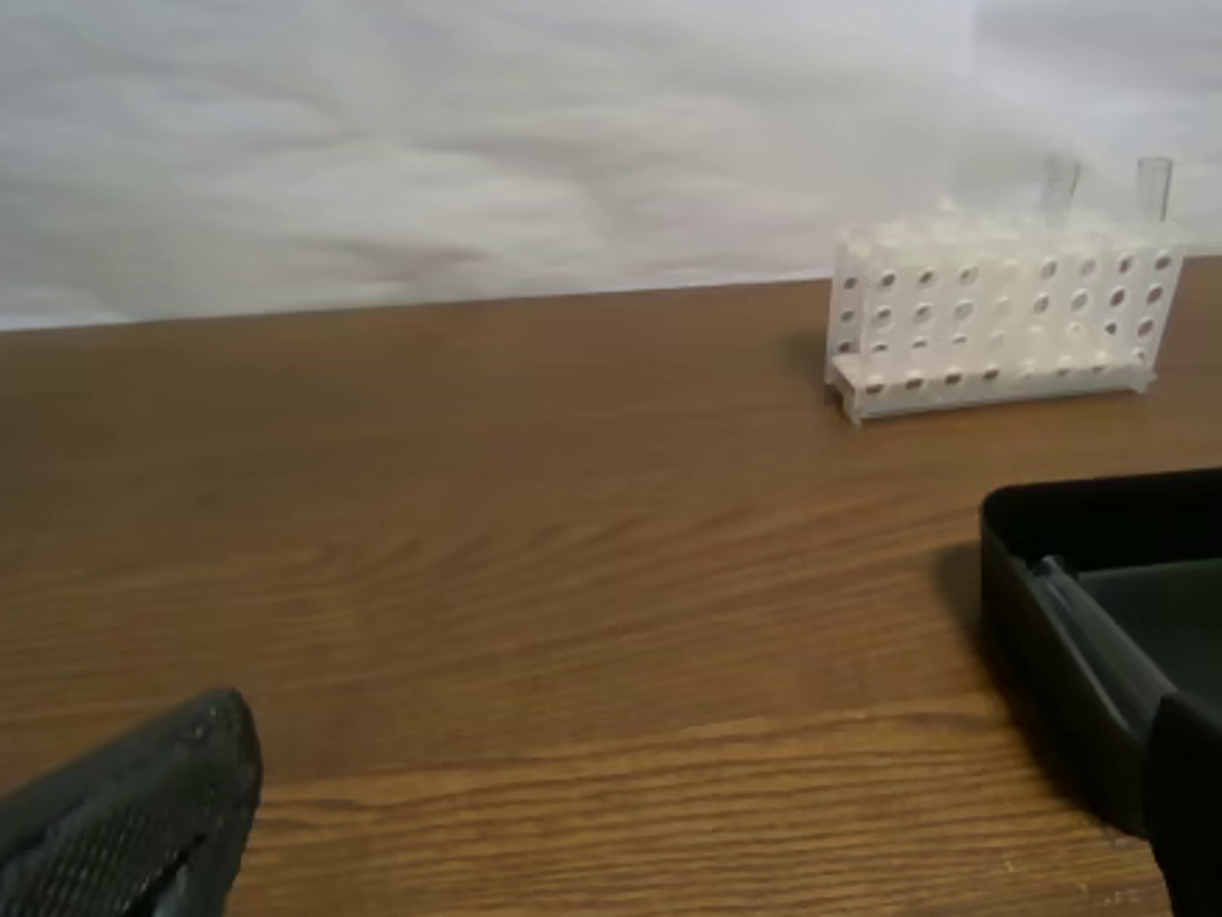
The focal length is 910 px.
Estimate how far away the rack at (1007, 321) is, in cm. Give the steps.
True size: about 18.4 cm
Opposite edges: (831, 307), (1182, 268)
Apparent size = sqrt((1182 - 831)^2 + (307 - 268)^2) = 353 px
Depth = focal length * true size / apparent size = 910 * 18.4 / 353 = 47.4 cm
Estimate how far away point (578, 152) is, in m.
0.585
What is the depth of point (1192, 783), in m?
0.085
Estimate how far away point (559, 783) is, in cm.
29.2
